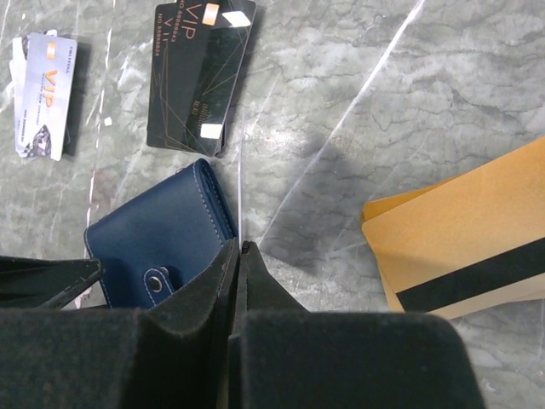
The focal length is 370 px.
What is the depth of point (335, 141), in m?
0.185
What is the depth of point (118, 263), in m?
0.237
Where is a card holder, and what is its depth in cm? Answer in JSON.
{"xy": [157, 242], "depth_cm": 22.2}
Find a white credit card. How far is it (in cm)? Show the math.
Position in the image: (51, 50)
Edge pixels: (36, 156), (53, 36)
Span in the image = sqrt((53 - 36)^2 + (156 - 36)^2) = 121 px
Real span: about 8.8 cm
Distance from the camera = focal length * real span / span in the image = 370 * 8.8 / 121 = 26.9 cm
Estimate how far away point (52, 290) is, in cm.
20.1
